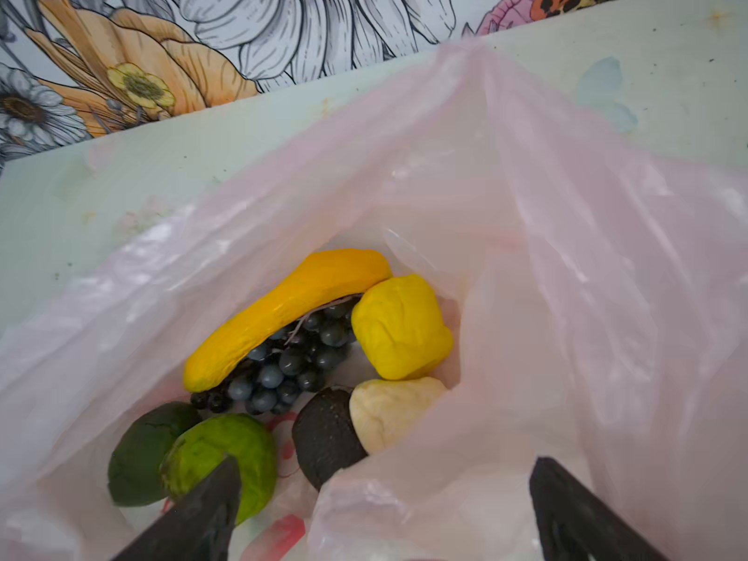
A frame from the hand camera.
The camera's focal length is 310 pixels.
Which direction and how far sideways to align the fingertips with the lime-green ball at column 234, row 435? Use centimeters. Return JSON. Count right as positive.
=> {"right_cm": -11.2}
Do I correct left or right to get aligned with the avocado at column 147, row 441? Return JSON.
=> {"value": "left"}
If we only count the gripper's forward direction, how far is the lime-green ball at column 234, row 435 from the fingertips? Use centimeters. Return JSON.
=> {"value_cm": 9.8}
